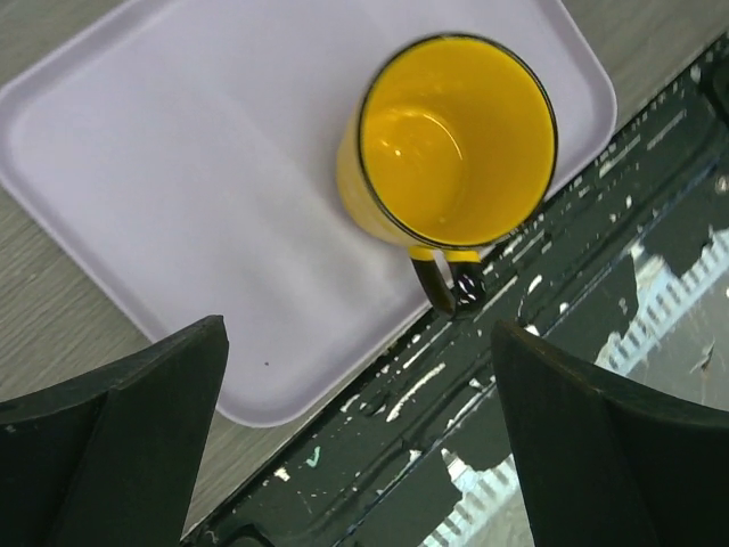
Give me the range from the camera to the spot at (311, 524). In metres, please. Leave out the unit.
0.268
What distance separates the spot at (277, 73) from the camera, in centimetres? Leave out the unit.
24.7
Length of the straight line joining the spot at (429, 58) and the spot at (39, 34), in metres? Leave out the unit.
0.197
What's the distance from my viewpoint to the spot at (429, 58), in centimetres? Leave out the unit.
19.3
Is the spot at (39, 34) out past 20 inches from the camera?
No.
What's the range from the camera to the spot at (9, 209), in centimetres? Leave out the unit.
22.6
